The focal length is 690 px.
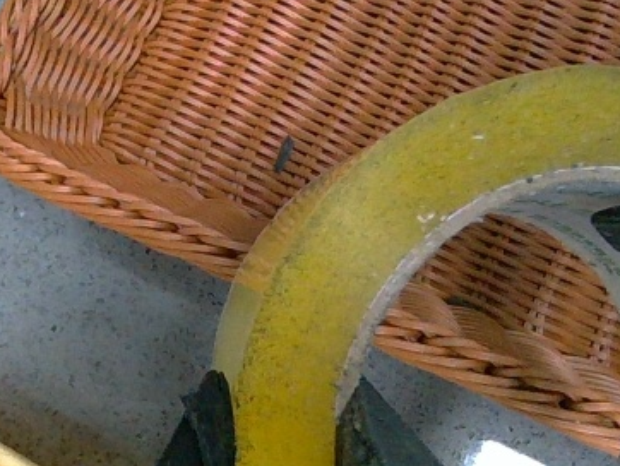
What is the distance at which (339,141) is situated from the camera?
0.994 feet

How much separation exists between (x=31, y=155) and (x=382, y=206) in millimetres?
190

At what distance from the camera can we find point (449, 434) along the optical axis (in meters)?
0.277

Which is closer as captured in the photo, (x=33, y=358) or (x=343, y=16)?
(x=33, y=358)

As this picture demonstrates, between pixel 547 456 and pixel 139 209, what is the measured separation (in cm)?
18.3

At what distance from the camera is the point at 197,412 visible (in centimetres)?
8.6

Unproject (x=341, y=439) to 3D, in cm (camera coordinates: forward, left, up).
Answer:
(9.3, -0.4, -2.8)

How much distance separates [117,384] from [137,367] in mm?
12

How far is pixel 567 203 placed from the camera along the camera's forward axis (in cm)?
12.3

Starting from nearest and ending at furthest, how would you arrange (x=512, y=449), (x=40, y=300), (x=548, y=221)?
1. (x=548, y=221)
2. (x=512, y=449)
3. (x=40, y=300)

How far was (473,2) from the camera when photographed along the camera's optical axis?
32.2cm

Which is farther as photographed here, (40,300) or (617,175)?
(40,300)

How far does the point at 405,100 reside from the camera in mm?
309

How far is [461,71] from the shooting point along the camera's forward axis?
0.313 metres

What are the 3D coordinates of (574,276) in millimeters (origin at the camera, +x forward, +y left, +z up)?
(279, -101, -17)

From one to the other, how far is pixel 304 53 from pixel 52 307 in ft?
0.531

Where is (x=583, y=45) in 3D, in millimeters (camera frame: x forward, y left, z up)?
(314, -115, 80)

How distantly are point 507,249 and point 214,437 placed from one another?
22.5 centimetres

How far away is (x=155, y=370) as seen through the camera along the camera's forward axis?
0.289 meters

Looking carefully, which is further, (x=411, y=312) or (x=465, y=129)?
(x=411, y=312)

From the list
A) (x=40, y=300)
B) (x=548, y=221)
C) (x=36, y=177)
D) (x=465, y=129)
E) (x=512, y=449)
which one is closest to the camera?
(x=465, y=129)

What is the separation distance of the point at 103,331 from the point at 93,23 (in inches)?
5.41

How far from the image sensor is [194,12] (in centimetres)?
32.2
